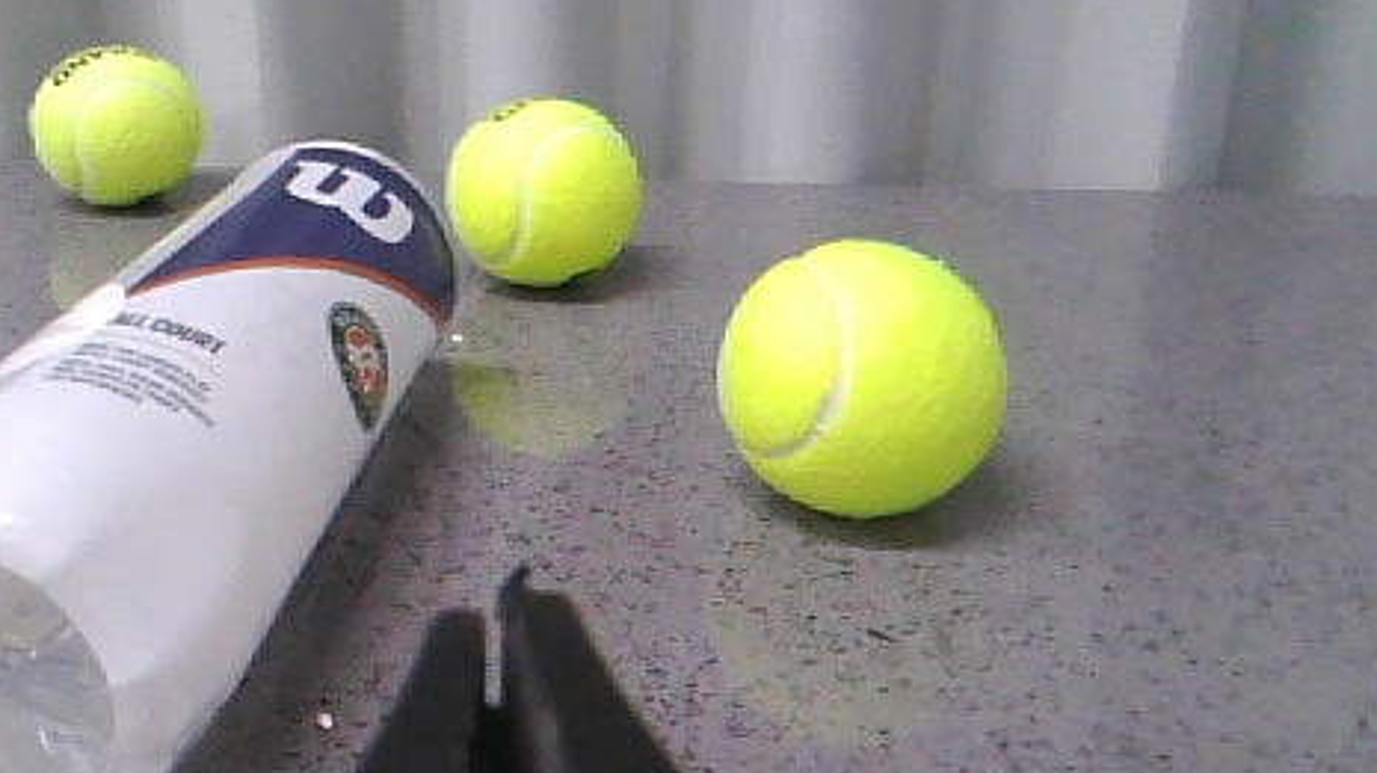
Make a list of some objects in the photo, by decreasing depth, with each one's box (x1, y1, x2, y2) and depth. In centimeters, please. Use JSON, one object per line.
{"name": "yellow tennis ball", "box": [30, 44, 207, 207], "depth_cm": 57.7}
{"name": "yellow tennis ball", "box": [447, 98, 643, 287], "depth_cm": 48.0}
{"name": "yellow tennis ball", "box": [717, 240, 1007, 518], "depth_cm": 32.5}

